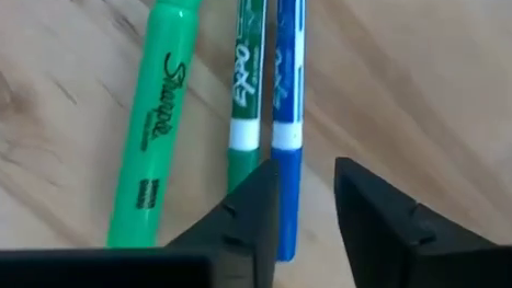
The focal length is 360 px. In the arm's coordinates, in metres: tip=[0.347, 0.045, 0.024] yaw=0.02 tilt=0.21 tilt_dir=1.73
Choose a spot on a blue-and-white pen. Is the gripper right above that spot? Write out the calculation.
Blue-and-white pen: pixel (288, 78)
Going straight down, the gripper lands at: (307, 150)
Offset right in the image ≈ -0.007 m
Offset up in the image ≈ 0.028 m
Image right, in the arm's axes = (cos(yaw), sin(yaw)) = (cos(0.02), sin(0.02)) = (1.000, 0.020)
Image up, in the arm's axes = (-sin(yaw), cos(yaw)) = (-0.020, 1.000)
Move = offset right × image right + offset up × image up = -0.007 × (1.000, 0.020) + 0.028 × (-0.020, 1.000) = (-0.008, 0.028) m
New position = tip + move = (0.347, 0.045) + (-0.008, 0.028) = (0.339, 0.073) m
Distance to move = √((-0.008)² + 0.028²) = 0.029 m
Lined up (within 0.02 m)? 0.029 ≥ 0.02, so no
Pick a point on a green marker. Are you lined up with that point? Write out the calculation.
Green marker: pixel (155, 110)
Going straight down, the gripper lands at: (307, 150)
Offset right in the image ≈ -0.053 m
Offset up in the image ≈ 0.017 m
Image right, in the arm's axes = (cos(yaw), sin(yaw)) = (cos(0.02), sin(0.02)) = (1.000, 0.020)
Image up, in the arm's axes = (-sin(yaw), cos(yaw)) = (-0.020, 1.000)
Move = offset right × image right + offset up × image up = -0.053 × (1.000, 0.020) + 0.017 × (-0.020, 1.000) = (-0.053, 0.016) m
New position = tip + move = (0.347, 0.045) + (-0.053, 0.016) = (0.294, 0.061) m
Distance to move = √((-0.053)² + 0.016²) = 0.055 m
Lined up (within 0.02 m)? 0.055 ≥ 0.02, so no
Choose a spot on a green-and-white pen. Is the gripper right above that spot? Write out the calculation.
Green-and-white pen: pixel (248, 45)
Going straight down, the gripper lands at: (307, 150)
Offset right in the image ≈ -0.021 m
Offset up in the image ≈ 0.039 m
Image right, in the arm's axes = (cos(yaw), sin(yaw)) = (cos(0.02), sin(0.02)) = (1.000, 0.020)
Image up, in the arm's axes = (-sin(yaw), cos(yaw)) = (-0.020, 1.000)
Move = offset right × image right + offset up × image up = -0.021 × (1.000, 0.020) + 0.039 × (-0.020, 1.000) = (-0.022, 0.039) m
New position = tip + move = (0.347, 0.045) + (-0.022, 0.039) = (0.325, 0.084) m
Distance to move = √((-0.022)² + 0.039²) = 0.045 m
Lined up (within 0.02 m)? 0.045 ≥ 0.02, so no
